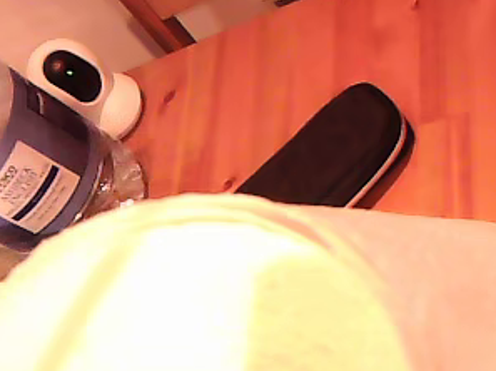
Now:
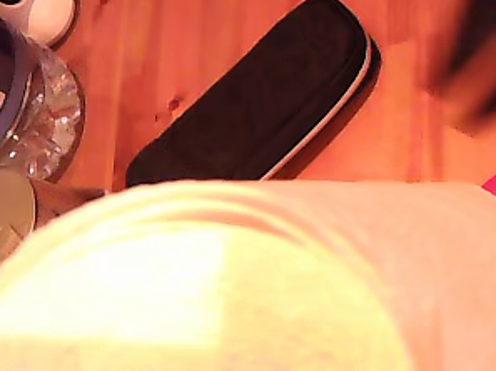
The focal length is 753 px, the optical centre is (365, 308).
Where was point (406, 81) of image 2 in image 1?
[438, 154]
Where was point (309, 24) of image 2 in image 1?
[350, 107]
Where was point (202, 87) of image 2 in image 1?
[254, 168]
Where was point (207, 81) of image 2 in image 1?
[258, 162]
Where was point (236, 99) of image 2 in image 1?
[284, 174]
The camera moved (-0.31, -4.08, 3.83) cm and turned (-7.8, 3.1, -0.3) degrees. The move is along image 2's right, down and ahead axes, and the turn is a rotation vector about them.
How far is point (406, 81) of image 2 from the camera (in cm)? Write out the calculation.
In image 1: (438, 154)
Lens distortion: small
Without the rotation = (438, 154) rotated by (7.8, -3.1, 0.3) degrees = (400, 45)
Shift in y = 45 − 81 = -36 px
Pixels from centre = 45 − 308 = -263 px
Depth = (focal length × move down − pixels from centre × move ahead) / shift = (753 × (-4.08) − (-263) × 3.83) / (-36) = (-3072.24 − (-1007.29)) / (-36) = -2064.95 / (-36) = 57.4 cm
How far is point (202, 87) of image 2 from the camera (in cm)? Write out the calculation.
In image 1: (254, 168)
Lens distortion: small
Without the rotation = (254, 168) rotated by (7.8, -3.1, 0.3) degrees = (208, 56)
Shift in y = 56 − 87 = -31 px
Pixels from centre = 56 − 308 = -252 px
Depth = (focal length × move down − pixels from centre × move ahead) / shift = (753 × (-4.08) − (-252) × 3.83) / (-31) = (-3072.24 − (-965.16)) / (-31) = -2107.08 / (-31) = 68.0 cm
